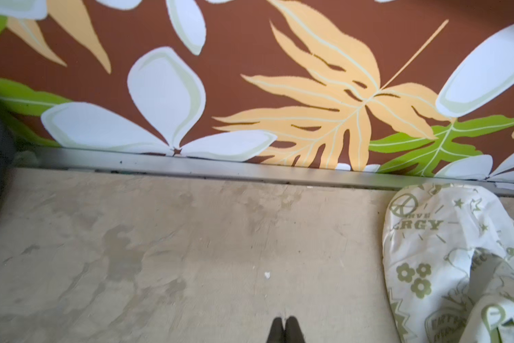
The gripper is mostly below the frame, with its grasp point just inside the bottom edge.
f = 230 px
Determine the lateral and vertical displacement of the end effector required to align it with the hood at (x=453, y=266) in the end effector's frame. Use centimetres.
Right: 15.5 centimetres and down: 5.5 centimetres.
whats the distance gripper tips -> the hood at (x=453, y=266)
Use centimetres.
19.1 centimetres.
